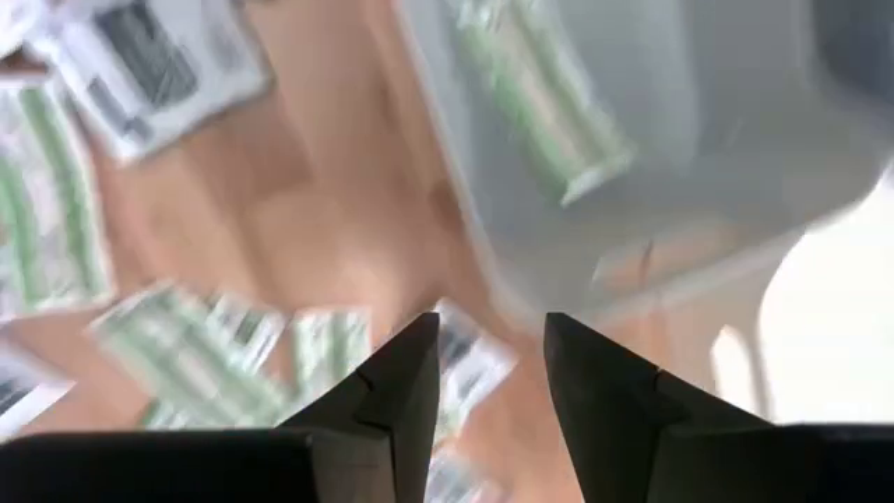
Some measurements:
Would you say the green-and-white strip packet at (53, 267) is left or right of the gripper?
Left.

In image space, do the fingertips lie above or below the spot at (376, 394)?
Above.

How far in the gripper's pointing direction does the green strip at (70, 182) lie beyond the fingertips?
2.9 inches.

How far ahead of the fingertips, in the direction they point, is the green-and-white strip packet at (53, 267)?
2.7 inches.

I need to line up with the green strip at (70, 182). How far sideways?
Left 6.2 inches.

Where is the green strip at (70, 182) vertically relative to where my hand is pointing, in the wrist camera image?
Up 0.8 inches.

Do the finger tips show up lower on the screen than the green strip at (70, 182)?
Yes.

